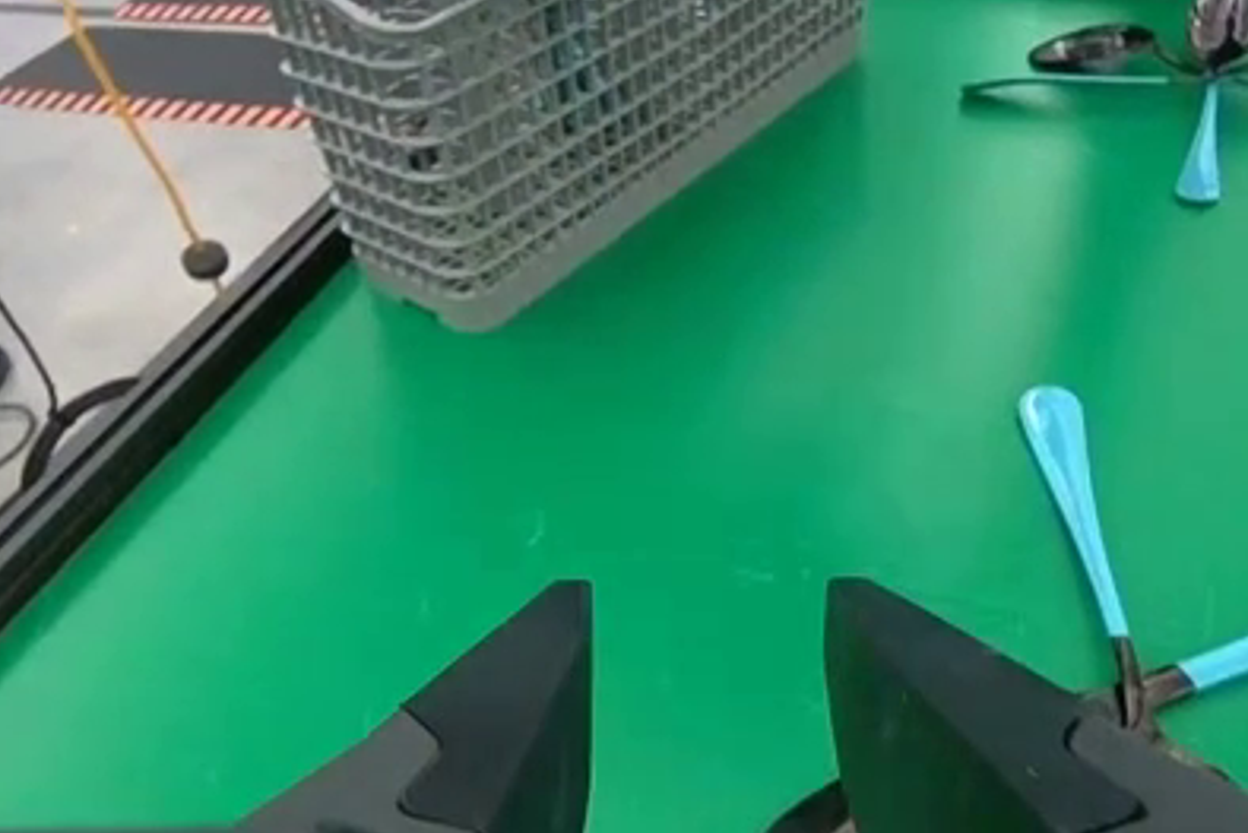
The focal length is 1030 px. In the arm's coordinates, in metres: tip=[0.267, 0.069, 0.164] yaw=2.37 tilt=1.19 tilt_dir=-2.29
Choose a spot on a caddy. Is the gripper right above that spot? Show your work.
Caddy: pixel (555, 96)
Where the gripper would land: below the image
Gap right in the image ~ -0.051 m
Gap up in the image ~ 0.336 m
Image right, in the arm's axes = (cos(yaw), sin(yaw)) = (cos(2.37), sin(2.37)) = (-0.717, 0.697)
Image up, in the arm's axes = (-sin(yaw), cos(yaw)) = (-0.697, -0.717)
Move = gap right * image right + gap up * image up = -0.051 * (-0.717, 0.697) + 0.336 * (-0.697, -0.717) = (-0.198, -0.276) m
New position = tip + move = (0.267, 0.069) + (-0.198, -0.276) = (0.069, -0.207) m
Length of the move = sqrt((-0.198)**2 + (-0.276)**2) = 0.340 m
Lined up (within 0.02 m)? 0.340 >= 0.02, so no
